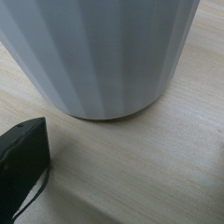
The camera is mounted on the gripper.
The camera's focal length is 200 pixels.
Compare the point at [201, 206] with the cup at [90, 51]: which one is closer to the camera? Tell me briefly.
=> Looks like the cup at [90, 51].
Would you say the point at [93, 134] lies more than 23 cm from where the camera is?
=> no
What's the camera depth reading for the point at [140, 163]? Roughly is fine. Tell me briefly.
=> 10 cm, roughly.
